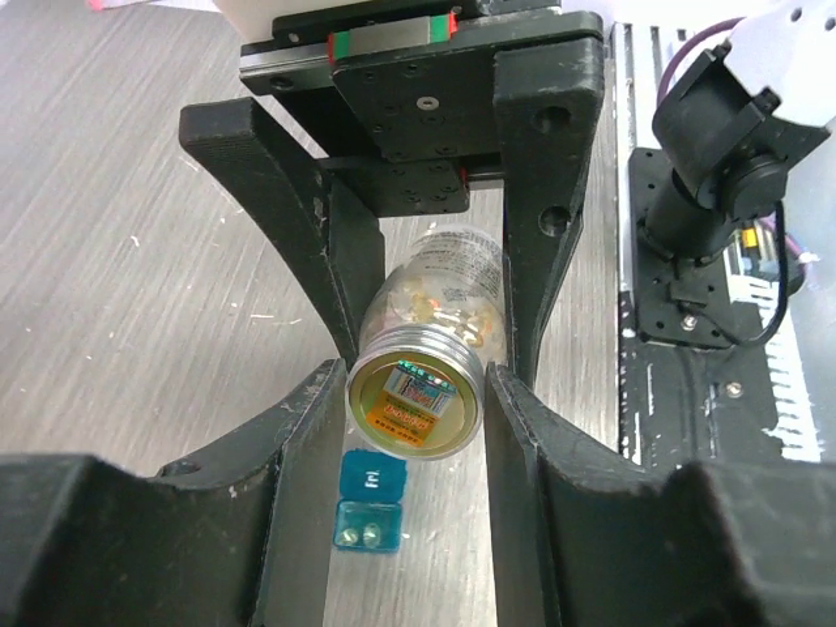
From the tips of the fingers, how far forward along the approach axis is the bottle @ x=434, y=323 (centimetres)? Roughly 1.2 cm.
